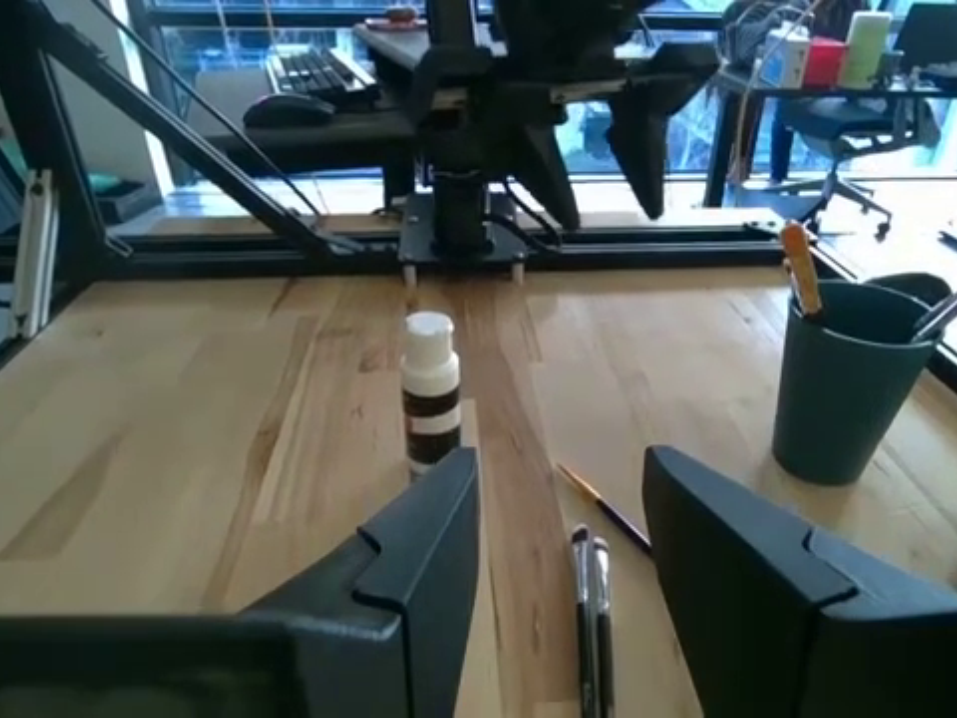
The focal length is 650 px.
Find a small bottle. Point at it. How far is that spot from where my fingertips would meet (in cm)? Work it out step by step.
Where the fingertips would meet: at (574, 468), depth ≈ 10.9 cm
Small bottle: at (429, 361), depth ≈ 35.5 cm
Forward = object depth - fingertip depth = 35.5 - 10.9 = 24.6 cm
Right of the fingertips ≈ -5.5 cm
Down from the fingertips ≈ -1.6 cm
Total distance = √(forward² + right² + down²) = √(24.6² + (-5.5)² + (-1.6)²) = 25.3 cm
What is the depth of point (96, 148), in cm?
318.0
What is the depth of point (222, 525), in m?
0.359
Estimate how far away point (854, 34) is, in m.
2.001
